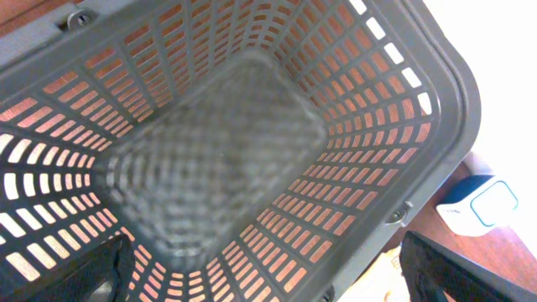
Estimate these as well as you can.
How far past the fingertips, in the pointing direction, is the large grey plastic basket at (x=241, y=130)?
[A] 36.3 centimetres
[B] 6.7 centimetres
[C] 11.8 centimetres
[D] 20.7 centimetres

A

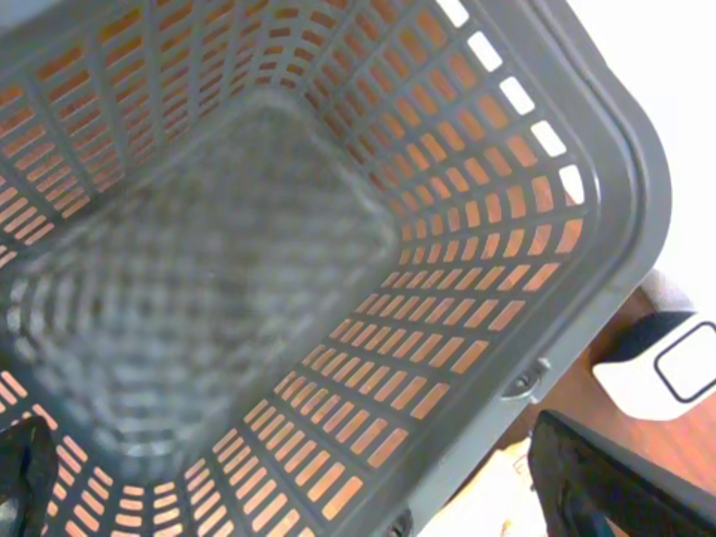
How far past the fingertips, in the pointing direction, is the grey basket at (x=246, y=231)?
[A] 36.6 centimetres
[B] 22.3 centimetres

A

